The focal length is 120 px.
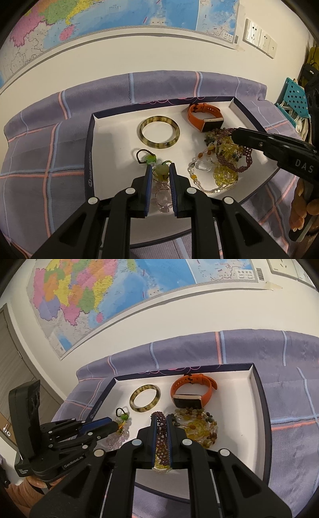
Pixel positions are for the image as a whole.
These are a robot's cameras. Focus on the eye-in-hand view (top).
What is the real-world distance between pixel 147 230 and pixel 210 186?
0.10 metres

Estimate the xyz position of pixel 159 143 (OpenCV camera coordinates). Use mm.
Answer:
(0, 8, 169)

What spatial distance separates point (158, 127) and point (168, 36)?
207 mm

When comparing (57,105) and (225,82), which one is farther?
(225,82)

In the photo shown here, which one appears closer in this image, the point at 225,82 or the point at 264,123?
the point at 264,123

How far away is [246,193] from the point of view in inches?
5.11

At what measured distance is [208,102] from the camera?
0.23 metres

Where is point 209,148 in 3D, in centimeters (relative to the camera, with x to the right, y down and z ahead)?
(7.2, 1.6, 16.7)

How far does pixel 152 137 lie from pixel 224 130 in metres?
0.12

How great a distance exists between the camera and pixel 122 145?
173 mm

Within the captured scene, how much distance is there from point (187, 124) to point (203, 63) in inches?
7.92

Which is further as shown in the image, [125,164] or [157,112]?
[157,112]

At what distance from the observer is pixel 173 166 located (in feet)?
0.38

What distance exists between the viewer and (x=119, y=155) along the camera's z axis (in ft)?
0.53

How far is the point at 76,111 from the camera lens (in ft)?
0.77

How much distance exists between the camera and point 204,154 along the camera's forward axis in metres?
0.17

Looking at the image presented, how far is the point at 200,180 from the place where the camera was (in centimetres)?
14.6
